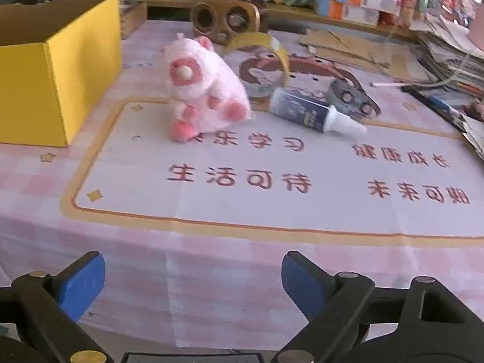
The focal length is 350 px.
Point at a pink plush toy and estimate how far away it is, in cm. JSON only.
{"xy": [205, 90], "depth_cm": 32.6}
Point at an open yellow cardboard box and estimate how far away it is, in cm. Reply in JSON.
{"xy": [16, 86], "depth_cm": 31.0}
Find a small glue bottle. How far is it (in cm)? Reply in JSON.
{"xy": [313, 112], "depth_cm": 37.6}
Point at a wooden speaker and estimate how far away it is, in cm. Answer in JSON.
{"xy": [226, 17], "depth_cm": 56.0}
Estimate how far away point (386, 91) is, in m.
0.493
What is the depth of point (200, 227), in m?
0.280
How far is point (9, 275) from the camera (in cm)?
32.9
